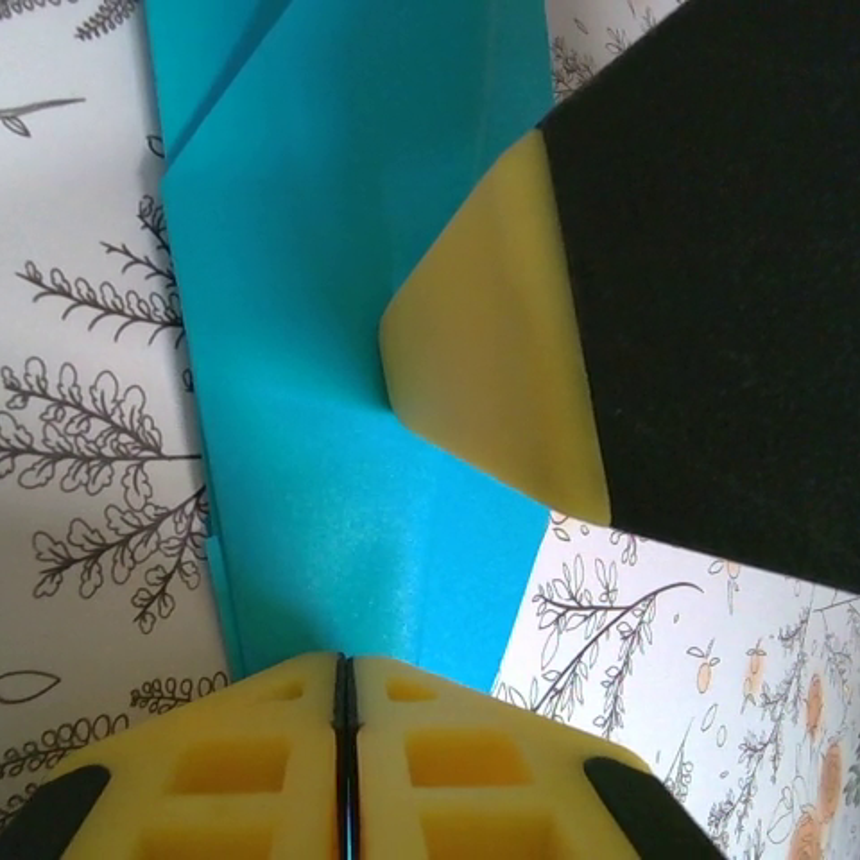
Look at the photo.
> how far left or right do the fingers have to go to be in line with the teal sheet seen at (x=326, y=359)
(in cm)
0.3 centimetres to the left
> My hand camera: how far up or down to the teal sheet seen at (x=326, y=359) from my aim (cm)?
3.8 centimetres up
> How much distance separates the camera from the teal sheet seen at (x=326, y=359) (cm)?
9.9 centimetres
